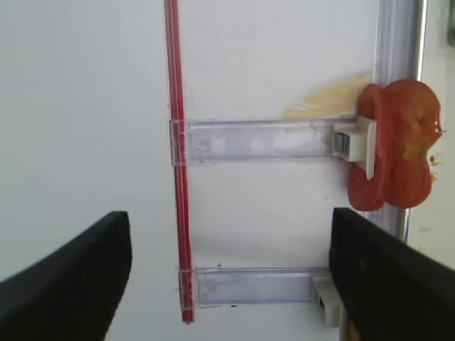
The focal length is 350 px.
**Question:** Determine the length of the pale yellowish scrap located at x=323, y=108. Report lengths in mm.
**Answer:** 65 mm

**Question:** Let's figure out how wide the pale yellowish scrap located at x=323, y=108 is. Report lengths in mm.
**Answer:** 23 mm

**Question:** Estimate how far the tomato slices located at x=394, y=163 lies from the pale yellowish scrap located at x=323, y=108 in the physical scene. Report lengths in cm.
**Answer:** 7.0 cm

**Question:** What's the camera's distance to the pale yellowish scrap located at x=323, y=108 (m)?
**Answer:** 0.286 m

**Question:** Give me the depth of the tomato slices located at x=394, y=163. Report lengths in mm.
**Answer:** 253 mm

